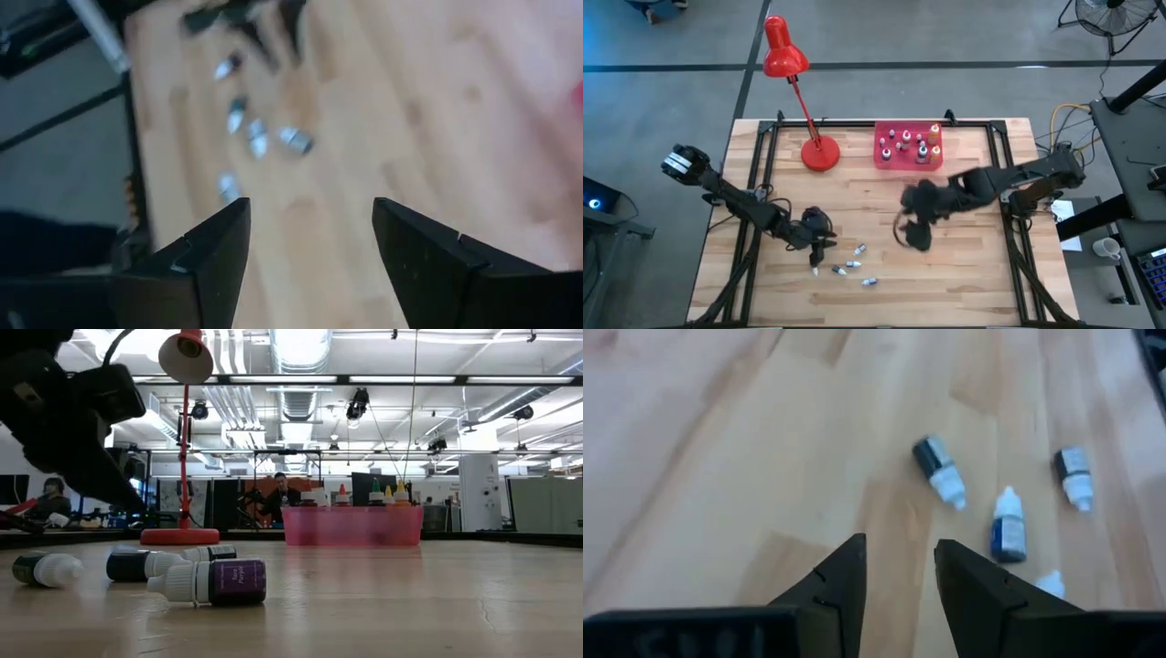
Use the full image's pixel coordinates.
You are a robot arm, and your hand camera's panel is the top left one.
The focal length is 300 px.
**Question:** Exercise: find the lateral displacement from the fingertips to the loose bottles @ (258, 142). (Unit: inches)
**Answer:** 2.1 in left or so.

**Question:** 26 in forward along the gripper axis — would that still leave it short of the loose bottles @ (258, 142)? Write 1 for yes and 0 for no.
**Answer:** 0

